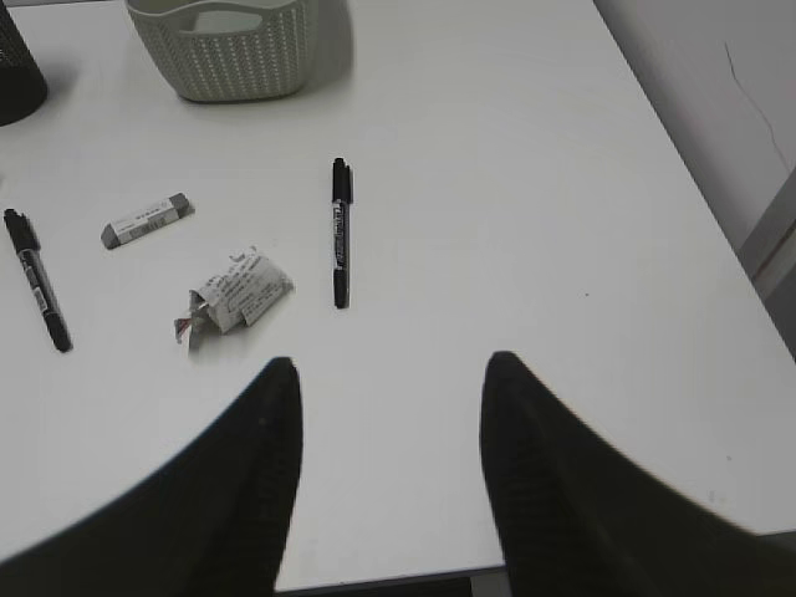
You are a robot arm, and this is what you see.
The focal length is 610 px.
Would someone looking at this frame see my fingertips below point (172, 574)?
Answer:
No.
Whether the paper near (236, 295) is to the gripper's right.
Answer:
no
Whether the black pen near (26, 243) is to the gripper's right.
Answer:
no
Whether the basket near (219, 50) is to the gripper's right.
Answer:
no
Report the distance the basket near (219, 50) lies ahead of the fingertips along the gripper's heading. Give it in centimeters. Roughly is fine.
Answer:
Around 42 centimeters to go.
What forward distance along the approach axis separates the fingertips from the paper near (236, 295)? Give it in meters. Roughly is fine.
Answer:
Around 0.24 meters to go.
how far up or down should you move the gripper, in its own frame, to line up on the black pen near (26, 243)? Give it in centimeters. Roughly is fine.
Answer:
It's 8 centimeters down in the gripper's frame.
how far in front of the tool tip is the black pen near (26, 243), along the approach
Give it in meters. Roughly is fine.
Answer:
The black pen near (26, 243): 0.31 meters.
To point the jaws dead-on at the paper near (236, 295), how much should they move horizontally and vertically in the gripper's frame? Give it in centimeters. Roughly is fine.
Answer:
Move 9 centimeters left and 9 centimeters down.
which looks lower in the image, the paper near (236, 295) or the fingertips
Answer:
In the image, the fingertips appear lower than the paper near (236, 295).
